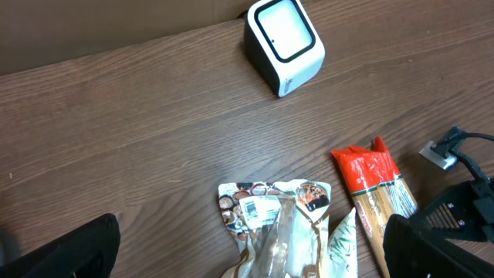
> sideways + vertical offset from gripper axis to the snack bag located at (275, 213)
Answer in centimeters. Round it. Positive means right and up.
[+3, -15]
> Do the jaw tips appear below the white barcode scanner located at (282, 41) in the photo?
yes
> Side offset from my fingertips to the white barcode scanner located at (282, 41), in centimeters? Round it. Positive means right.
+5
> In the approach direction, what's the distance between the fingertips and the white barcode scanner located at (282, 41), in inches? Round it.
12
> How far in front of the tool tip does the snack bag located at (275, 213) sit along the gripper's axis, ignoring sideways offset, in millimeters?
171
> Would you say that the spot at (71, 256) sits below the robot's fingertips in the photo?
yes
